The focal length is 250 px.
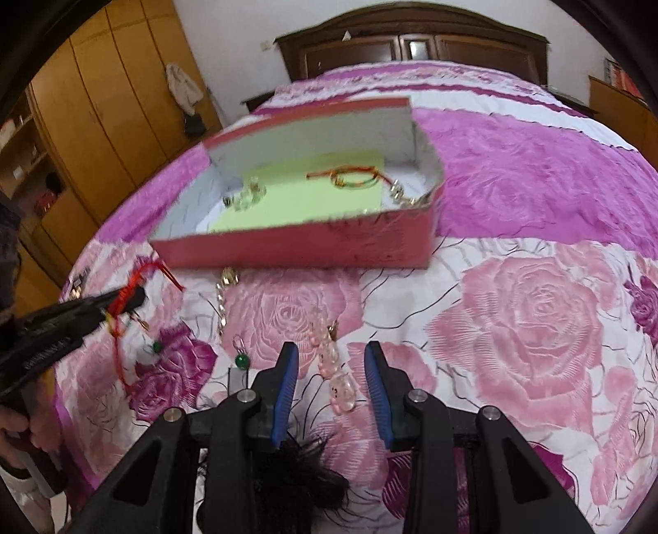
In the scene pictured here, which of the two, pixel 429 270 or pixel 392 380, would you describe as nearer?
pixel 392 380

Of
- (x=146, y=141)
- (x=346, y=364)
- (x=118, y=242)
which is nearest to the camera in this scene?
(x=346, y=364)

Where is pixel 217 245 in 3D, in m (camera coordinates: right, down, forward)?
(-0.090, -0.032, 0.187)

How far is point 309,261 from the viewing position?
0.18m

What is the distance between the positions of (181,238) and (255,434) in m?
0.18

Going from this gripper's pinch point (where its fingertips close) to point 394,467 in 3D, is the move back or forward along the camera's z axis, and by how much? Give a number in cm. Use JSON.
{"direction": "back", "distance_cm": 3.6}

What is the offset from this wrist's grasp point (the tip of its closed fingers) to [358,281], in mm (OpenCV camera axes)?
(19, -39, 44)

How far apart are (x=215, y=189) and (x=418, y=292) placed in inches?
11.96

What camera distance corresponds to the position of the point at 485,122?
1.025ft

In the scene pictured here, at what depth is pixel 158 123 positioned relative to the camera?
4.408 ft

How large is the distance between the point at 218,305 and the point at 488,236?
0.725 ft

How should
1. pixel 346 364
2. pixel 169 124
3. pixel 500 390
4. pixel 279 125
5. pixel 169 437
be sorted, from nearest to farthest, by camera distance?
pixel 169 437 → pixel 500 390 → pixel 346 364 → pixel 279 125 → pixel 169 124

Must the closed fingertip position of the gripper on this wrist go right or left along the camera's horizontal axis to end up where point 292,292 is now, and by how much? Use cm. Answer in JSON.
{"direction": "left", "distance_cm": 2.8}

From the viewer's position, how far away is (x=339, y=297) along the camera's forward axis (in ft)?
0.55

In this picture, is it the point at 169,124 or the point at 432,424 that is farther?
the point at 169,124

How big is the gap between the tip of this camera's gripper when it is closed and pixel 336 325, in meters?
0.03

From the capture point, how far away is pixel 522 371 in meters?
0.10

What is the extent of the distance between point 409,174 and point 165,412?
0.28 metres

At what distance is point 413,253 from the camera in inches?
6.23

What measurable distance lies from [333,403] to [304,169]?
264 mm

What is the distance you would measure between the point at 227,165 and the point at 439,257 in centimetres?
29.7

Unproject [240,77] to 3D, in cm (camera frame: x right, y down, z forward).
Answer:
(-78.6, -184.0, 155.0)

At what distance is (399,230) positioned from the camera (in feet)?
0.48

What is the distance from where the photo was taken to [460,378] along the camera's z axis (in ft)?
0.37

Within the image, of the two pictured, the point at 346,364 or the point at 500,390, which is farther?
the point at 346,364

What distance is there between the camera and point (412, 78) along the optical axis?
76.8 centimetres

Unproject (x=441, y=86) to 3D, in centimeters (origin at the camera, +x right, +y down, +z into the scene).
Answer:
(38.7, -69.0, 60.2)
